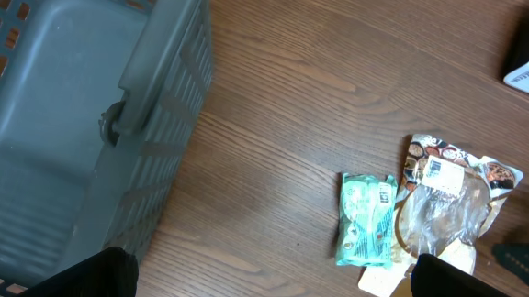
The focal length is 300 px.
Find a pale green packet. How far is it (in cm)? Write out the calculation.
Pixel: (366, 199)
Edges: (362, 265), (370, 175)
Size in the image = sqrt((370 - 362)**2 + (265 - 175)**2) = 90 px
Physical size ~ 11.7 cm
Depth = focal length * physical size / size in the image = 300 * 11.7 / 90 = 39.0 cm
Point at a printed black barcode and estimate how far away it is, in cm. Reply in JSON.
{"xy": [436, 164], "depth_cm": 40.3}
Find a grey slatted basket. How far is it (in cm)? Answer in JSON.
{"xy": [81, 52], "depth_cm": 39.2}
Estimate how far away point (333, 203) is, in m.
0.412
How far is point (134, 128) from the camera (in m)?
0.137
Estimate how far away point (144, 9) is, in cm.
39.8
